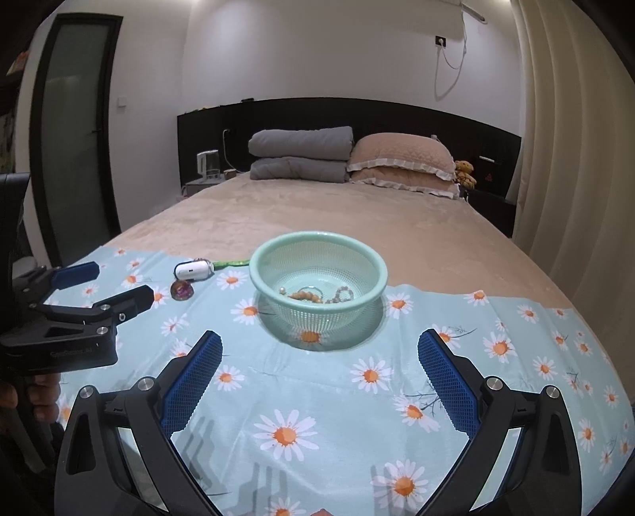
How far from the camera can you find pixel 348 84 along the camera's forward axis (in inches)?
57.33

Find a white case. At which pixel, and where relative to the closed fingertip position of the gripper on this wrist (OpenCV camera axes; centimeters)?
[191,270], offset (-24.7, -2.4, 30.8)

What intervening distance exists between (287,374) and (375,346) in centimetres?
12.7

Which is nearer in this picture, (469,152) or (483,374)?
(483,374)

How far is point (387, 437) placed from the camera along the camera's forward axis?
204 mm

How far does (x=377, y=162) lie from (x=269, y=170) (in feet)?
2.125

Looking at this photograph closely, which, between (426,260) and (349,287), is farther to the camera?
(426,260)

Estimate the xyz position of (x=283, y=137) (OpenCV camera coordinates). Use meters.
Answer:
(-0.201, -0.762, 1.328)

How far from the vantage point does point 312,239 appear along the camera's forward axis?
456mm

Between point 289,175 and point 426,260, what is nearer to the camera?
point 426,260

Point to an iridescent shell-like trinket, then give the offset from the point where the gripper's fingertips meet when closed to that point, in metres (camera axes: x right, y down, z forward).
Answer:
(181, 288), offset (-0.246, 0.008, 0.266)

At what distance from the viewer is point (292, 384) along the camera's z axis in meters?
0.268

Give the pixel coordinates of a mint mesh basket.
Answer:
[317,242]

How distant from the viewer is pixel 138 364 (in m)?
0.250

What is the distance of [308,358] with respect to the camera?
1.000ft

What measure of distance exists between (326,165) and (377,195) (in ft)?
1.365

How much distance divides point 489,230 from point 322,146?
100.0cm

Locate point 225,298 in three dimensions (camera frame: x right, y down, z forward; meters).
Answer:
(-0.157, 0.059, 0.395)

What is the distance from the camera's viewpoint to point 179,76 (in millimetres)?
1564

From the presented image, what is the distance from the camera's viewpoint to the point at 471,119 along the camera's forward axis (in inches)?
52.50
